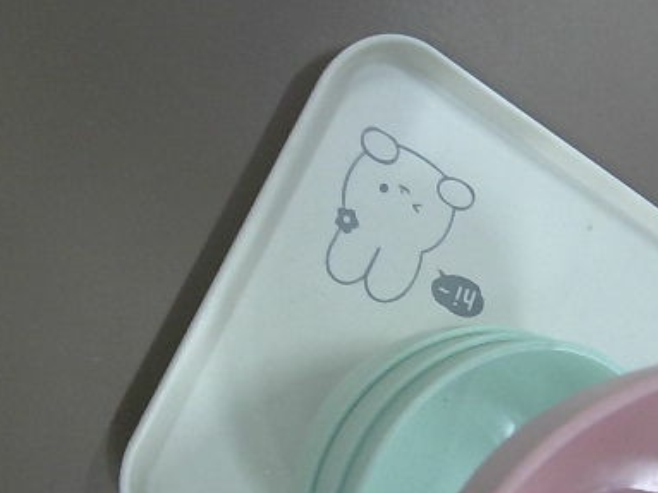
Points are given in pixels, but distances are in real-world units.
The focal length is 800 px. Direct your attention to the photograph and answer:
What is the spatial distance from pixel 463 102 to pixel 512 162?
0.04 meters

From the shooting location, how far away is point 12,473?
28.5 centimetres

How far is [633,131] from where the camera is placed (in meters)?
0.38

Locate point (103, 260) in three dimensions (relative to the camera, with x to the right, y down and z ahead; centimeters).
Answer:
(-8.1, 0.5, 29.0)

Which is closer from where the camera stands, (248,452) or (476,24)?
(248,452)

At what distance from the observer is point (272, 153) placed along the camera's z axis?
310 mm

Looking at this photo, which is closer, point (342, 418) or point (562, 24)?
point (342, 418)

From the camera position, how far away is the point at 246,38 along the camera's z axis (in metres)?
0.30

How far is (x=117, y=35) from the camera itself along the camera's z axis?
0.28 metres

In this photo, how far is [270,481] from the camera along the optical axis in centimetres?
32.0

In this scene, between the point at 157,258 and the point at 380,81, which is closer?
the point at 157,258

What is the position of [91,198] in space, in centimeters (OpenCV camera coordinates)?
(-8.4, -1.7, 28.7)

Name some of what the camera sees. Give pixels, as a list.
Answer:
- green bowls (389, 462)

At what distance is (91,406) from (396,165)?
0.15 meters

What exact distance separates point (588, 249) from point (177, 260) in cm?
19.0

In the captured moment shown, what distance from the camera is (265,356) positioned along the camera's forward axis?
12.37 inches

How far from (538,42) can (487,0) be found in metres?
0.03

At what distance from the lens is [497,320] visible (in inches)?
13.95
